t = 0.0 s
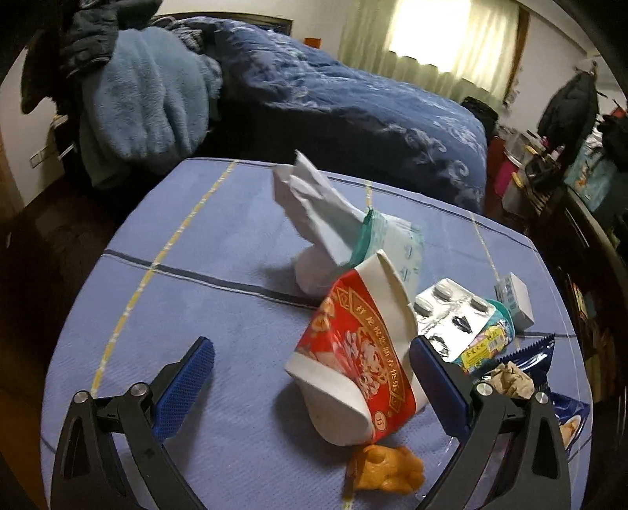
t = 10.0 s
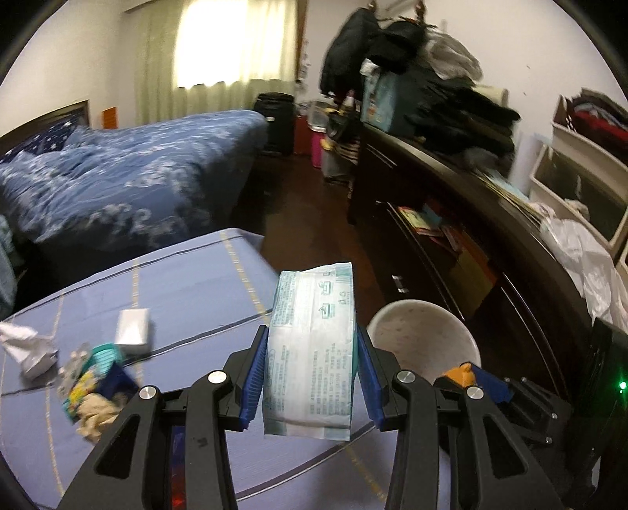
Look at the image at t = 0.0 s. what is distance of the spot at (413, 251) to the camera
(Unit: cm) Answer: 13.5 cm
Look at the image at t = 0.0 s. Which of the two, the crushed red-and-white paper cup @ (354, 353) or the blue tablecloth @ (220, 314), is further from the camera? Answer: The blue tablecloth
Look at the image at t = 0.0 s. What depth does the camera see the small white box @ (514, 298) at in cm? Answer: 16.1 cm
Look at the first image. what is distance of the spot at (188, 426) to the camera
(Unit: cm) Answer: 9.5 cm
